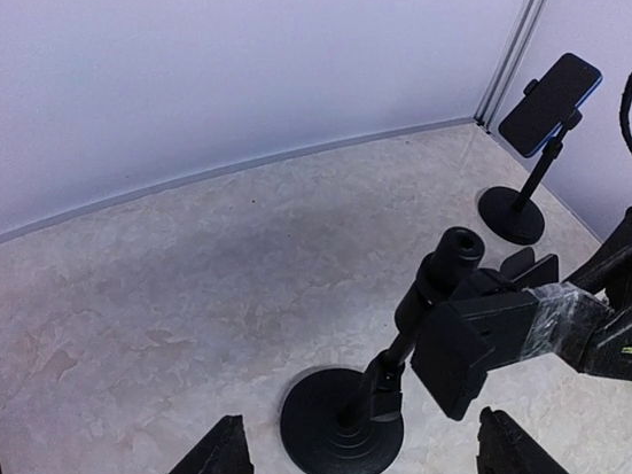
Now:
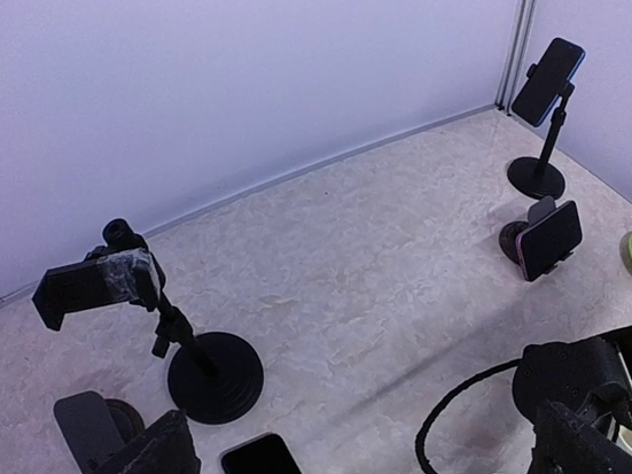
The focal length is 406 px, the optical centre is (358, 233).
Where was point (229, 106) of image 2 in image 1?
[147, 78]
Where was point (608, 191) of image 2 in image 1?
[591, 239]
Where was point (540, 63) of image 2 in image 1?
[543, 80]
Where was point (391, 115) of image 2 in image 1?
[351, 114]
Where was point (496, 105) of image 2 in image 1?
[475, 118]
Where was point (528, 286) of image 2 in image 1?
hidden
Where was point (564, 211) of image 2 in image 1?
[544, 267]
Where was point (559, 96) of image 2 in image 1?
[560, 125]
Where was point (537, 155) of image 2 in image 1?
[517, 187]
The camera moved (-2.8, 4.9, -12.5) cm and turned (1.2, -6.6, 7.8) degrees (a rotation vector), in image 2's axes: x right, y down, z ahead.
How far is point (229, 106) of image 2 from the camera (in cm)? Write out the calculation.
Match in image 1: (147, 78)
Lens distortion: too large to triangulate
Depth by eye: about 55.2 cm
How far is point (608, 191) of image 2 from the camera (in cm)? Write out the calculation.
Match in image 1: (591, 239)
Lens distortion: too large to triangulate
Depth by eye: about 69.3 cm
